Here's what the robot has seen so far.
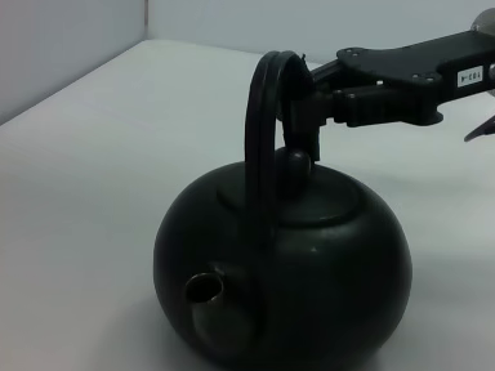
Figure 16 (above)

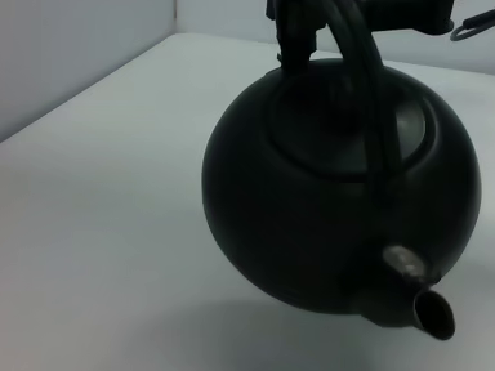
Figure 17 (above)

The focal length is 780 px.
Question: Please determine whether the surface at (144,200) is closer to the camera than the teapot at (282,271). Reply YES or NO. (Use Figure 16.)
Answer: NO.

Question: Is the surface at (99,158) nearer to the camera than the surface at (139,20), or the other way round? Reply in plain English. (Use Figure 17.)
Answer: Of the surface at (139,20) and the surface at (99,158), the lower depth value goes to the surface at (99,158).

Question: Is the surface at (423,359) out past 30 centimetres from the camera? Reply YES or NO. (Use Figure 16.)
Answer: YES.

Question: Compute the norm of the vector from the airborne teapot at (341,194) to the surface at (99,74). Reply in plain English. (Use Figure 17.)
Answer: In the real scene, the airborne teapot at (341,194) and the surface at (99,74) are separated by 49.7 centimetres, point to point.

